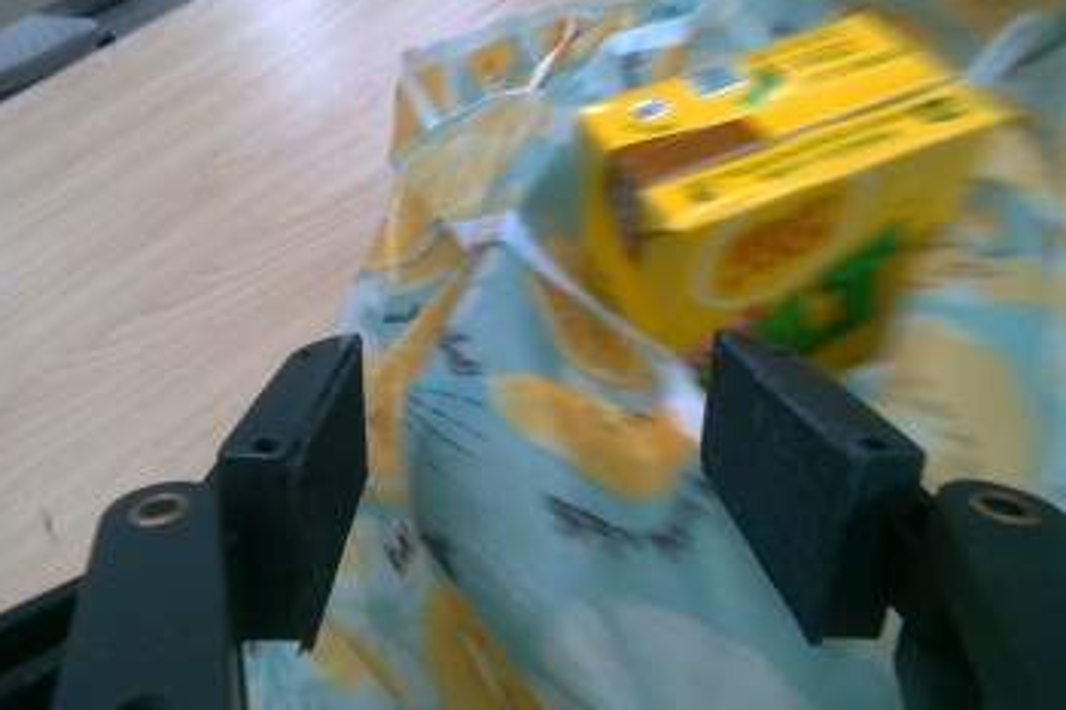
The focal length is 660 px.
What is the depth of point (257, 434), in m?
0.07
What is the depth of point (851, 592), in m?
0.07
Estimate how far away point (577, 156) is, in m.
0.14
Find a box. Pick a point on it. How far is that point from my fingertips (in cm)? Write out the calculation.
Where the fingertips would meet: pixel (525, 388), depth ≈ 11.4 cm
Box: pixel (775, 166), depth ≈ 11.4 cm
Ahead = object depth - fingertip depth = 11.4 - 11.4 = 0.0 cm
Right of the fingertips ≈ 4.3 cm
Down from the fingertips ≈ -3.8 cm
Total distance = √(ahead² + right² + down²) = √(0.0² + 4.3² + (-3.8)²) = 5.7 cm
